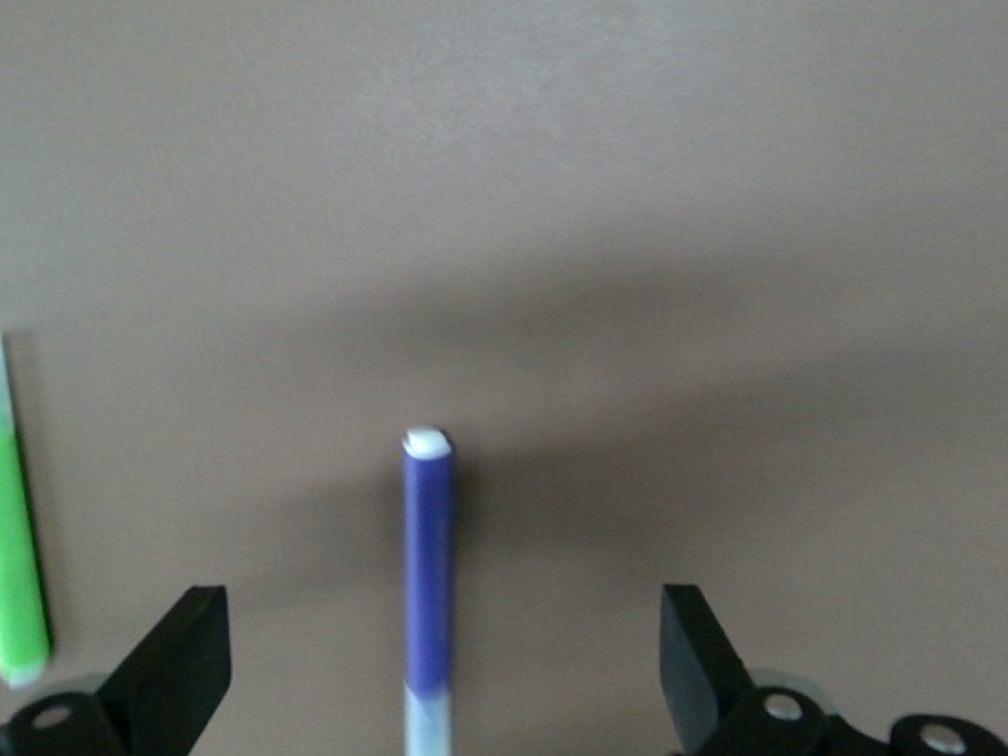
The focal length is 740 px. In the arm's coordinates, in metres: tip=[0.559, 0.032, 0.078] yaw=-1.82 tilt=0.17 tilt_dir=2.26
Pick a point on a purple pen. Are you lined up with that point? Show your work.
Purple pen: pixel (424, 445)
Going straight down, the gripper lands at: (486, 451)
Gap right in the image ≈ -0.021 m
Gap up in the image ≈ 0.004 m
Image right, in the arm's axes = (cos(yaw), sin(yaw)) = (cos(-1.82), sin(-1.82)) = (-0.247, -0.969)
Image up, in the arm's axes = (-sin(yaw), cos(yaw)) = (0.969, -0.247)
Move = gap right × image right + gap up × image up = -0.021 × (-0.247, -0.969) + 0.004 × (0.969, -0.247) = (0.009, 0.019) m
Target = tip + move = (0.559, 0.032) + (0.009, 0.019) = (0.568, 0.051) m
Length of the move = √(0.009² + 0.019²) = 0.021 m
Lined up (within 0.02 m)? 0.021 ≥ 0.02, so no
